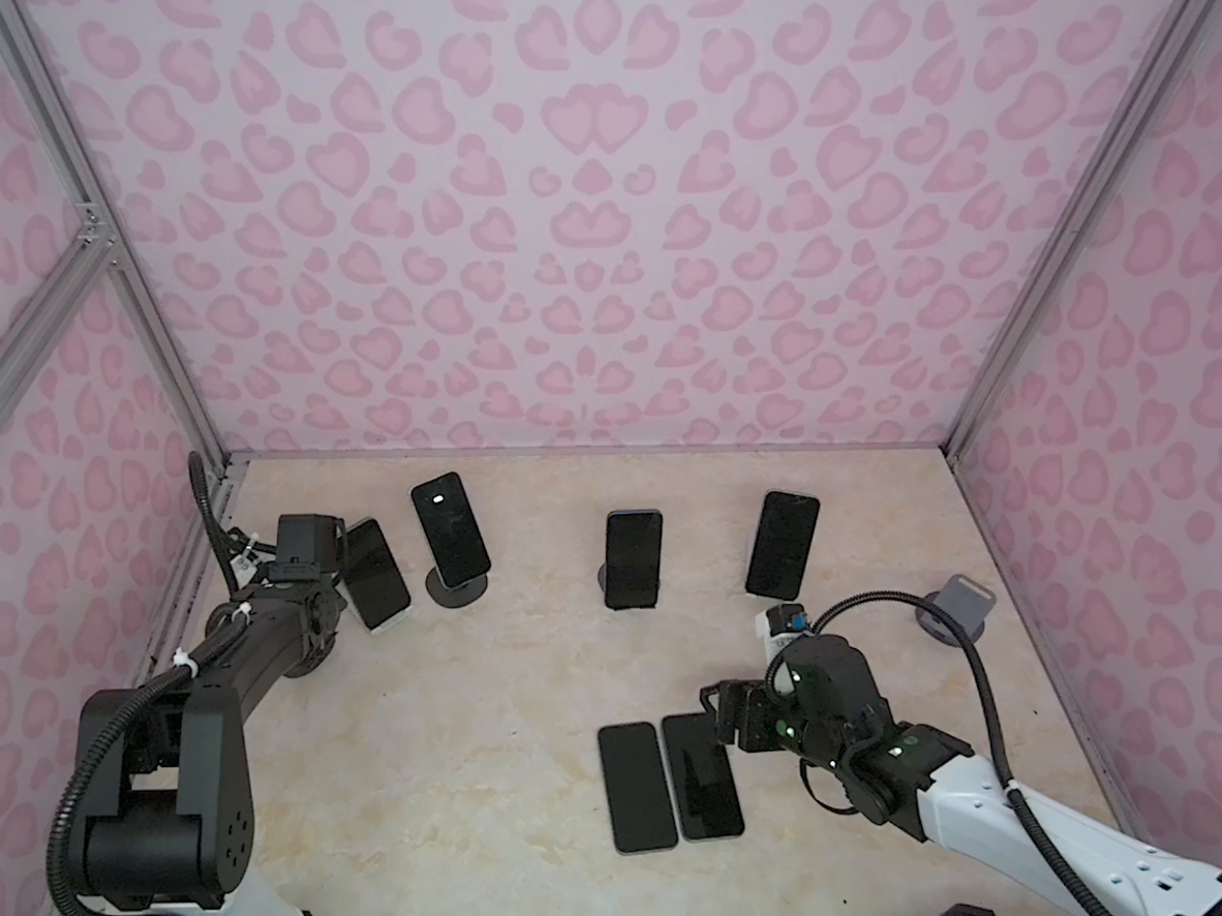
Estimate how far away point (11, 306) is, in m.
0.811
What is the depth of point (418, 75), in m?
0.848
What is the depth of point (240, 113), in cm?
86.9
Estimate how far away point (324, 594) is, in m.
0.709
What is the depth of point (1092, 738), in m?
0.982
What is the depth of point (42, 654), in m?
0.860
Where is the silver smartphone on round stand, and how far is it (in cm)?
(443, 507), 97.4 cm
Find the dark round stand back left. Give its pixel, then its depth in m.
(460, 597), 1.044 m
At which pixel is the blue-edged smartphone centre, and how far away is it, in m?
(634, 538), 0.976 m
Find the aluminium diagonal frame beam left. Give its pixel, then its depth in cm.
(84, 260), 88.1 cm
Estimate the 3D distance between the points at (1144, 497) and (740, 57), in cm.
68.6
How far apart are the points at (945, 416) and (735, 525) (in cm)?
40.5
